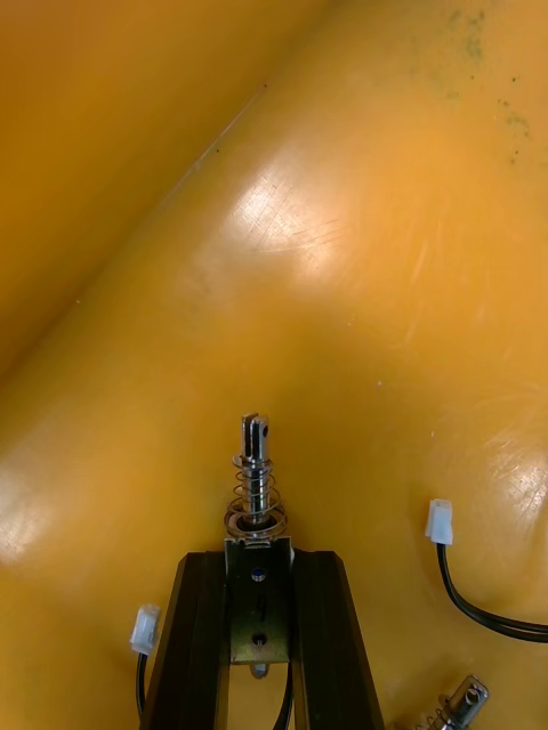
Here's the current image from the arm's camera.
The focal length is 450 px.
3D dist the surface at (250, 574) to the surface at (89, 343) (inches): 2.4
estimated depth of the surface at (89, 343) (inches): 3.9
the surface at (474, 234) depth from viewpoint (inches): 3.8
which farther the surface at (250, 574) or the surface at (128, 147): surface at (250, 574)
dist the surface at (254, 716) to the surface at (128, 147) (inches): 5.3
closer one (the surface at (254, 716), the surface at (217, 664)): surface at (217, 664)
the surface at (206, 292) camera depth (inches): 3.9
